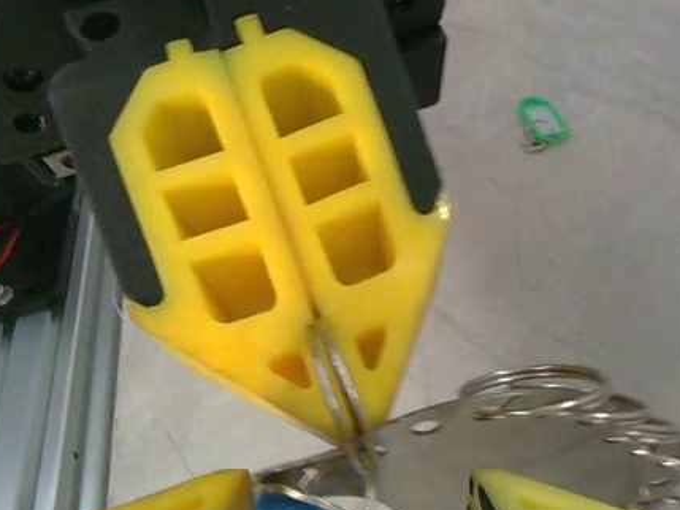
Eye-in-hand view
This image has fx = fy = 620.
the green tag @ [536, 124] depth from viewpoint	0.40 m
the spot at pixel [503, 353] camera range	0.30 m
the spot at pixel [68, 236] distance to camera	0.39 m
